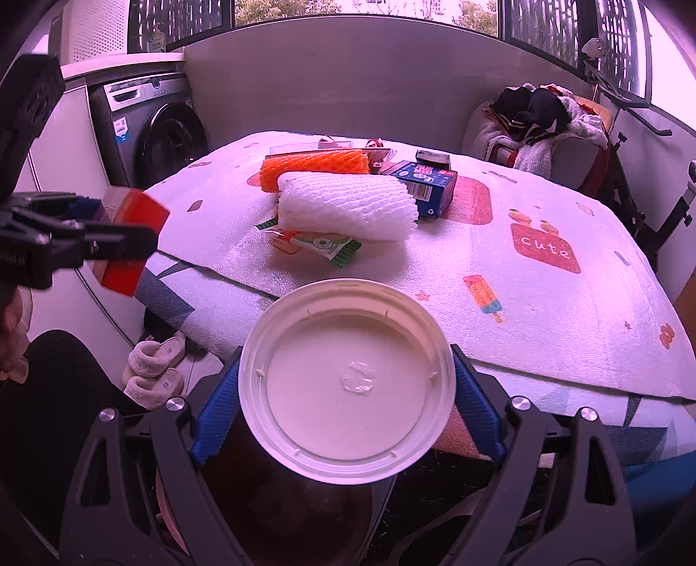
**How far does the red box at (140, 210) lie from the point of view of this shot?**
around 108 mm

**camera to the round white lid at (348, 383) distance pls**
around 109 mm

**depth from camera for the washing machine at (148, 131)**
around 610 mm

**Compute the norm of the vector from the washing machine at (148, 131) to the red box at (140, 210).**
around 885 mm

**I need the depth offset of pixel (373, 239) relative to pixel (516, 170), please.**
around -248 mm

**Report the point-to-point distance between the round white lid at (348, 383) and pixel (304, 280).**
around 125 mm

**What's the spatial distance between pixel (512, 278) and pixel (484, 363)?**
around 102 mm

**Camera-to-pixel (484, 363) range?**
around 157 mm

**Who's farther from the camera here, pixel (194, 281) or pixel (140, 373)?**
pixel (140, 373)

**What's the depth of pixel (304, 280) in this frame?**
around 220 mm

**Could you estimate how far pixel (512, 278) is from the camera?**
around 215 mm

